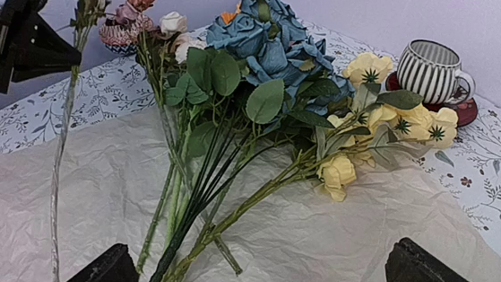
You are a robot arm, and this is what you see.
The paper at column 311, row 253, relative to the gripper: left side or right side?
right
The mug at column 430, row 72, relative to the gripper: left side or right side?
right
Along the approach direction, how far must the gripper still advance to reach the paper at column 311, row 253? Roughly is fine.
108mm
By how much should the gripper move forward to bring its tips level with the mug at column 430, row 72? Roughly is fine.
298mm
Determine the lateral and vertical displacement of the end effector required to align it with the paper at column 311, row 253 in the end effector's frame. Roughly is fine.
right: 47mm and down: 137mm
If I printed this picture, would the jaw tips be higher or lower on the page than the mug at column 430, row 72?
lower
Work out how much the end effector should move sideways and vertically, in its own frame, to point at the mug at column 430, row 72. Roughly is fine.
right: 240mm and down: 29mm
